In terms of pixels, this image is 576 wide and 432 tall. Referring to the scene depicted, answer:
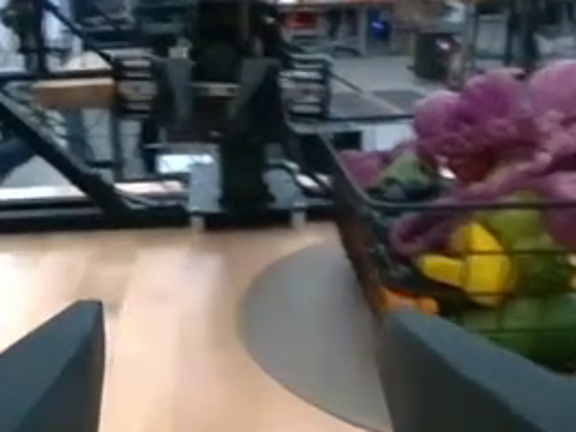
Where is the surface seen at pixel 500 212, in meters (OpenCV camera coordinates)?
(0.131, -0.002, 0.470)

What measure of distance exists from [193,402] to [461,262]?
18.8 centimetres

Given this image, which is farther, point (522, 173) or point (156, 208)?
point (156, 208)

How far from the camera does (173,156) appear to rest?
0.88 m

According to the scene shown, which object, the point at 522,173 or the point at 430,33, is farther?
the point at 430,33

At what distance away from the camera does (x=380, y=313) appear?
1.667 feet

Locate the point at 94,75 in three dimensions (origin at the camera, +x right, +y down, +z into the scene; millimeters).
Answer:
(-572, -417, 2038)

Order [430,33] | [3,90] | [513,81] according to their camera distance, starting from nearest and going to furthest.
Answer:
[513,81]
[3,90]
[430,33]

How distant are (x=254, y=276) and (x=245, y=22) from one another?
21.8 cm

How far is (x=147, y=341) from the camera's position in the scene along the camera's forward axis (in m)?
0.52

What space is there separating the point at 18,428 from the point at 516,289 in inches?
17.37

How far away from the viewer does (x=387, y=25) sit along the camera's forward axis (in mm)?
5049

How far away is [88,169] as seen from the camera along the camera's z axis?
2.436 ft

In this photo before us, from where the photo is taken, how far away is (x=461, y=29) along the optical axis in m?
5.08

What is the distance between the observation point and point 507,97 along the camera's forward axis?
55.4 cm

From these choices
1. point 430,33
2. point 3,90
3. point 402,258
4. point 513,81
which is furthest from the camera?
point 430,33

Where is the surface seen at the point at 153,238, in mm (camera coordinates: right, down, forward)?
(-141, 23, 726)

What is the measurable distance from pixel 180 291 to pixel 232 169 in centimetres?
19.9

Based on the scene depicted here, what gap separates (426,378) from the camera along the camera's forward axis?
3.70 inches

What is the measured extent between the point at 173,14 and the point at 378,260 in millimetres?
270

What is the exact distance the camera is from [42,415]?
70 millimetres

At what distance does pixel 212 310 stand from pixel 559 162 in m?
0.27

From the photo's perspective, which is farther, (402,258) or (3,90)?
(3,90)
